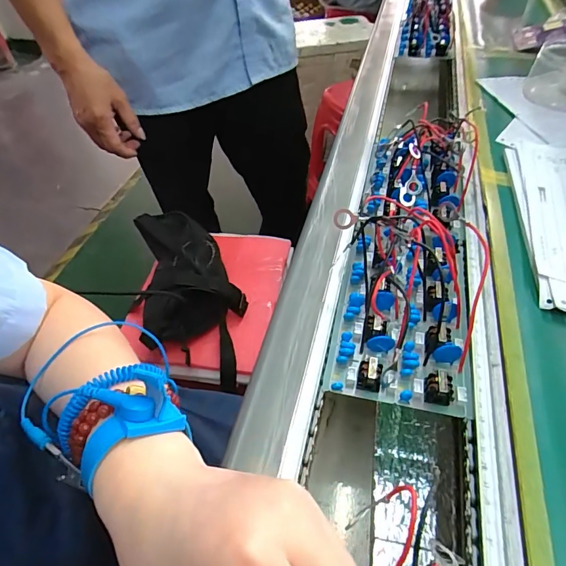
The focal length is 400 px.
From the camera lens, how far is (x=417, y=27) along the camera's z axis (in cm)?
70.1

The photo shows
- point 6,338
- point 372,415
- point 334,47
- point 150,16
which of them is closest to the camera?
point 6,338

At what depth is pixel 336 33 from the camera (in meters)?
1.411

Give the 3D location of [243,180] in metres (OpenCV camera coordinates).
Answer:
(-0.099, -0.257, 1.005)

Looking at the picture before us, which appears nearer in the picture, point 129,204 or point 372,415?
point 372,415

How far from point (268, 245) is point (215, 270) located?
15.8 centimetres

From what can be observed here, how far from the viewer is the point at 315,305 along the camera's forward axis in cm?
32.2

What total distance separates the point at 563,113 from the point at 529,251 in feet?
0.970

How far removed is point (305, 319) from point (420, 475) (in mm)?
162

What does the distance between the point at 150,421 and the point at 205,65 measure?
60.1 centimetres

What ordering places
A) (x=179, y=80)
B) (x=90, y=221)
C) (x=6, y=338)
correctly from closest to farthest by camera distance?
(x=6, y=338)
(x=179, y=80)
(x=90, y=221)

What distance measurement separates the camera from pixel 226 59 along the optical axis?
646 mm

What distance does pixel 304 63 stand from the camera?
4.761 feet

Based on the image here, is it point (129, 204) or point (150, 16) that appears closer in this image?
point (150, 16)

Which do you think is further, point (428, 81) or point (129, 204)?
point (129, 204)

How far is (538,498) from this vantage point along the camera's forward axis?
0.695 feet

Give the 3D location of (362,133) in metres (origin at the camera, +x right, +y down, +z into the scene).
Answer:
(0.098, -0.184, 0.494)

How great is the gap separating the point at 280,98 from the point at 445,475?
2.363 feet

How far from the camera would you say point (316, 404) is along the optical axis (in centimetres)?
28.0

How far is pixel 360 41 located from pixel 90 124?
1126 mm

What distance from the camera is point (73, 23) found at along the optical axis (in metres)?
0.615

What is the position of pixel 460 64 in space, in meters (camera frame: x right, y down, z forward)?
(0.289, -0.356, 0.653)

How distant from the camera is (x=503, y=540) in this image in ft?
0.697
